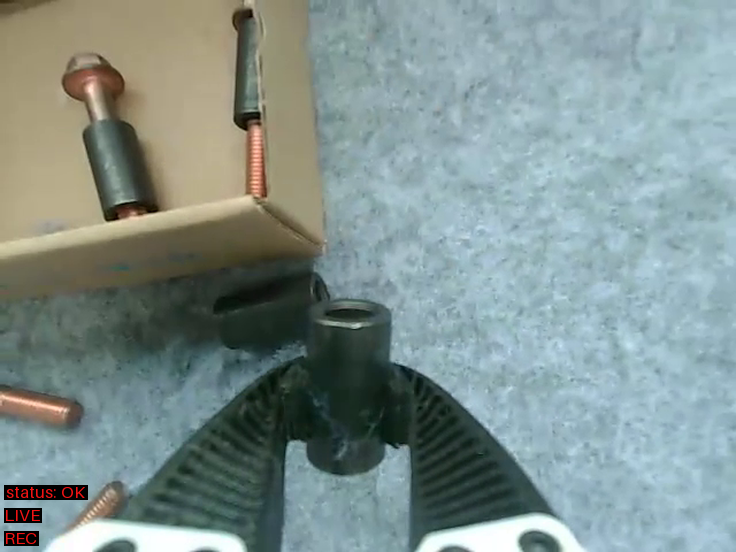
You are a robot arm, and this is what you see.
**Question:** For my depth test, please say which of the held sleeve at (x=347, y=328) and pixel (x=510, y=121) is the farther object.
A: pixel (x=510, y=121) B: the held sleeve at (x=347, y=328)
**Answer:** A: pixel (x=510, y=121)

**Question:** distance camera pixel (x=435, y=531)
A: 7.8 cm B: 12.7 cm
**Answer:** A: 7.8 cm

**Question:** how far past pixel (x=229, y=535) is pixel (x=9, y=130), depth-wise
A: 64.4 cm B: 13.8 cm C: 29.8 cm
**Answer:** B: 13.8 cm

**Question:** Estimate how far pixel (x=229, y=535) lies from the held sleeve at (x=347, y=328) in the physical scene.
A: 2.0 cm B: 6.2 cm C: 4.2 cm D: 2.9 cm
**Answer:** C: 4.2 cm

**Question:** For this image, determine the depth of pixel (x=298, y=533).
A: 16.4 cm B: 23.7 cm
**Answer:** A: 16.4 cm

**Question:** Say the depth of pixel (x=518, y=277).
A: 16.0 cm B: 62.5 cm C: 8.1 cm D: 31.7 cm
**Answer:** A: 16.0 cm

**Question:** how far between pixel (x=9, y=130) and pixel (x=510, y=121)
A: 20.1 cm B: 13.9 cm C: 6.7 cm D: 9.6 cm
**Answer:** A: 20.1 cm

